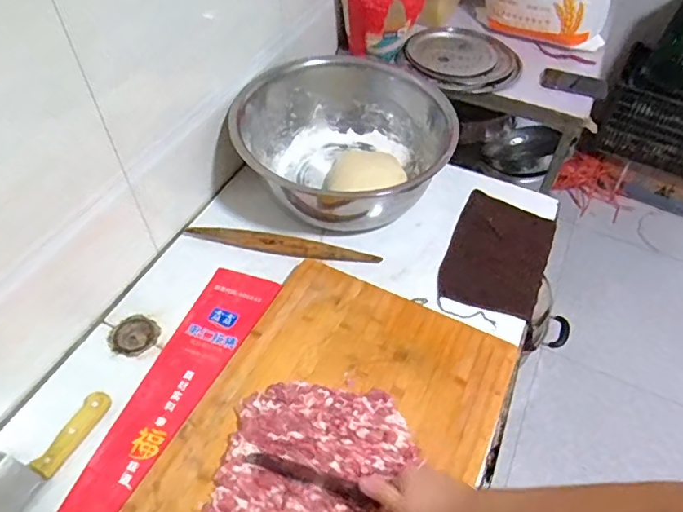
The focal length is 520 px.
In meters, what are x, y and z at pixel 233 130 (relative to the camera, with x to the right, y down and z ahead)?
(-0.175, -0.206, 0.866)

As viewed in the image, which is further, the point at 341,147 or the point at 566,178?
the point at 566,178

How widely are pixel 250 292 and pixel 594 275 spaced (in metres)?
1.320

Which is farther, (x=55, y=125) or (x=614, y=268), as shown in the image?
(x=614, y=268)

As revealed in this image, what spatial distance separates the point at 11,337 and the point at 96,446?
0.227 m

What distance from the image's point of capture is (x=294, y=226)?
0.989 metres

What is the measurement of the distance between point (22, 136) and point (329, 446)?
2.056ft

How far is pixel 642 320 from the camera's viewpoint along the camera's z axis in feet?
5.434

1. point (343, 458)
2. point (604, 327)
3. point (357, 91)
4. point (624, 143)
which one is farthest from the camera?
point (624, 143)

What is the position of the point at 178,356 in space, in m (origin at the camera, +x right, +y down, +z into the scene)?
(-0.236, 0.146, 0.775)

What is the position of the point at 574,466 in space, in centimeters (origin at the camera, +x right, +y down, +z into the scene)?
(59.8, 54.3, 129.5)

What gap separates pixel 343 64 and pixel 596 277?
1177 mm

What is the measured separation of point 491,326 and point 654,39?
4.549 feet

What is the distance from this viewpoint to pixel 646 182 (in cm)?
192.0

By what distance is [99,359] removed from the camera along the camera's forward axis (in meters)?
0.781

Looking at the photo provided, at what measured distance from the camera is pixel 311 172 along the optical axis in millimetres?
1026

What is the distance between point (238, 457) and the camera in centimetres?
64.3

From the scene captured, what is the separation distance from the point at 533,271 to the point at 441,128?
1.102ft

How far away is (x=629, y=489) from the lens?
16.33 inches

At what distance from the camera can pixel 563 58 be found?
126.1cm

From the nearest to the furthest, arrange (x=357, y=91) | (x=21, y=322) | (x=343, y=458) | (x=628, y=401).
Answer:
(x=343, y=458)
(x=21, y=322)
(x=357, y=91)
(x=628, y=401)

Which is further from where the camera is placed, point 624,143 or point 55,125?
point 624,143

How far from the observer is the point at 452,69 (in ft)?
3.977
